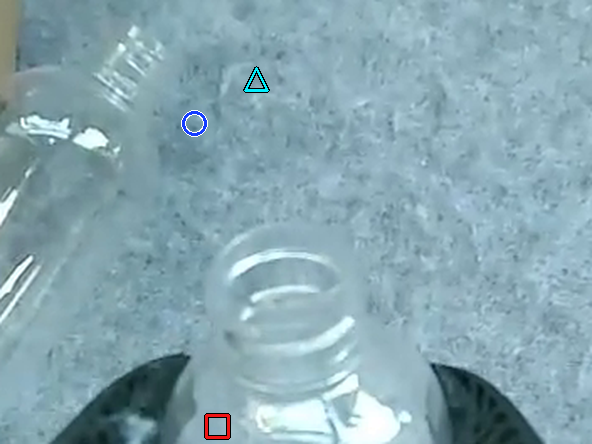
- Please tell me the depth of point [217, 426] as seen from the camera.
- The camera's distance to point [217, 426] comes out to 10.3 cm.
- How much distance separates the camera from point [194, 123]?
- Looking through the camera, point [194, 123] is about 19.3 cm away.
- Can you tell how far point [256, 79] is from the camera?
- Point [256, 79] is at a depth of 19.5 cm.
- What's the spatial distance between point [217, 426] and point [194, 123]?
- Measured point to point, point [217, 426] and point [194, 123] are 10.6 cm apart.
